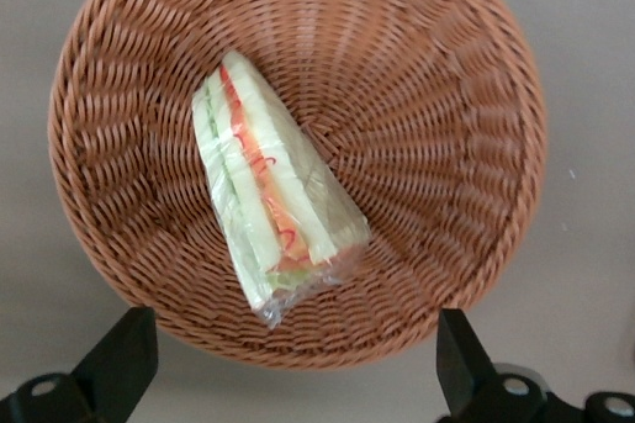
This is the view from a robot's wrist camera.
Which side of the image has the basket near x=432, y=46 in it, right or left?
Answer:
right
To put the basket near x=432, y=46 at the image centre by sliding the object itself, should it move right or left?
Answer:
left
